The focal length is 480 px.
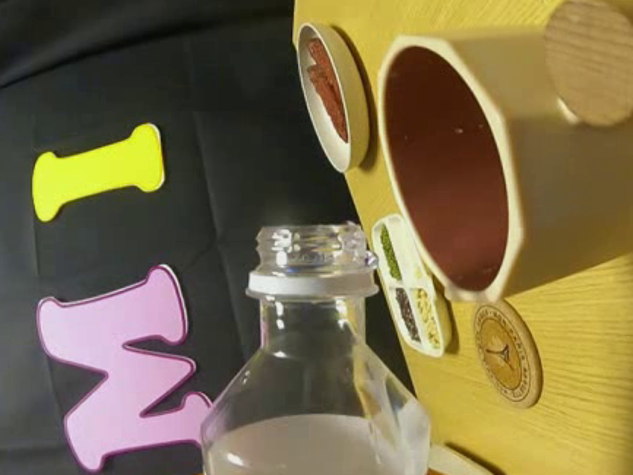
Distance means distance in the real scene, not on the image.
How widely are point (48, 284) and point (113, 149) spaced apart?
1.080ft

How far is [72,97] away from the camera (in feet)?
3.138

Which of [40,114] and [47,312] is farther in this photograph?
[40,114]

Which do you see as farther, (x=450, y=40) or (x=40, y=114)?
(x=40, y=114)

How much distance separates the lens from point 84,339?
2.493ft

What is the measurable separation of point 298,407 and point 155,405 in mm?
724

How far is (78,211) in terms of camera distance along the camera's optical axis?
851 mm

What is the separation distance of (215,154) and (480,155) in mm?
766

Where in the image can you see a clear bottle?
(313, 469)

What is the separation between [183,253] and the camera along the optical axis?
811 millimetres

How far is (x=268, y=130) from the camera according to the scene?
0.896m

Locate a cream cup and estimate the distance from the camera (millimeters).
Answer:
(544, 160), 87 millimeters

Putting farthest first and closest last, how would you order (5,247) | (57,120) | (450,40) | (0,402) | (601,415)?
(57,120)
(5,247)
(0,402)
(601,415)
(450,40)

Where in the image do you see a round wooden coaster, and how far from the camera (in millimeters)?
(508, 352), 336 millimeters

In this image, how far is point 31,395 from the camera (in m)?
0.729

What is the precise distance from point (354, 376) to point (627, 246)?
0.085m

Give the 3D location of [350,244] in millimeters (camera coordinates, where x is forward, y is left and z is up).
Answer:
(112, -8, -2)

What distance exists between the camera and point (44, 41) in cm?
91.0

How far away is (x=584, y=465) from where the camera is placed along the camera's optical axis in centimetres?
25.7

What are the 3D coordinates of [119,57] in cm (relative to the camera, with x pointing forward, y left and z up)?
(99.2, 46.2, 49.6)
